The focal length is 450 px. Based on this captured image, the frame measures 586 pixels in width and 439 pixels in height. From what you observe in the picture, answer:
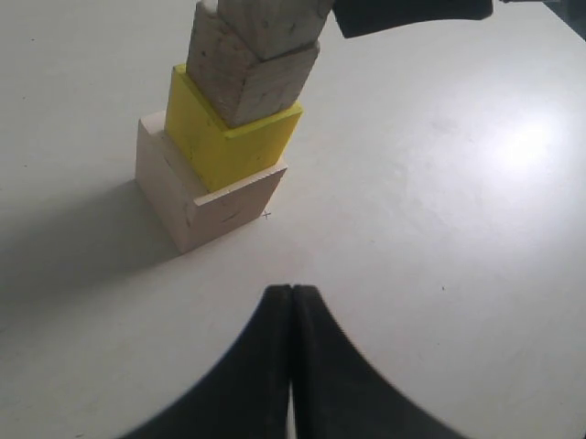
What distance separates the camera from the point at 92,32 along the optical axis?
1.494 ft

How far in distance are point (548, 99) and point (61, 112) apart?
62.6 centimetres

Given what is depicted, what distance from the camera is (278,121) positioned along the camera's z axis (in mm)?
275

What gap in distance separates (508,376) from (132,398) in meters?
0.310

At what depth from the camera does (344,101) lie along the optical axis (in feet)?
1.696

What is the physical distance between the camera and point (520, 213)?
1.672 ft

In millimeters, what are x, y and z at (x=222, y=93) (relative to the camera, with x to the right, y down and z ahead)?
(-38, -58, 247)

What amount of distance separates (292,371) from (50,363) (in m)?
0.260

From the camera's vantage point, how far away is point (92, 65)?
0.434 m

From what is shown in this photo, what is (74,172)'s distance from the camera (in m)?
0.371

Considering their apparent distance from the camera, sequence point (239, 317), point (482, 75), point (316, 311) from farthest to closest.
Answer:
point (482, 75) → point (239, 317) → point (316, 311)

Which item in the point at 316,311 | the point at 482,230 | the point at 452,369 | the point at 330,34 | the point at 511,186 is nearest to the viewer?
the point at 316,311

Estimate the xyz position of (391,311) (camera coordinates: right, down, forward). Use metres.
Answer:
(0.087, 0.098, 0.393)

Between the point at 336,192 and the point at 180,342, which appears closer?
the point at 180,342

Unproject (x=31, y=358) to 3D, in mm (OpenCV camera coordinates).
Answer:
(-168, 103, 295)

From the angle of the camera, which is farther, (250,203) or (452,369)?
(452,369)

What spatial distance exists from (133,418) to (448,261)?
0.306 meters

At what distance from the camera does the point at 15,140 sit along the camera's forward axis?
1.213 ft

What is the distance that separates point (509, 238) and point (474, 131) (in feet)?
0.483

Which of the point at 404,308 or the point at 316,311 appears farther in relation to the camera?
the point at 404,308

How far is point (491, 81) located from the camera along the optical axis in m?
0.629

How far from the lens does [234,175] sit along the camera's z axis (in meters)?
0.301

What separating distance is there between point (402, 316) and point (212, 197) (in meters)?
0.204
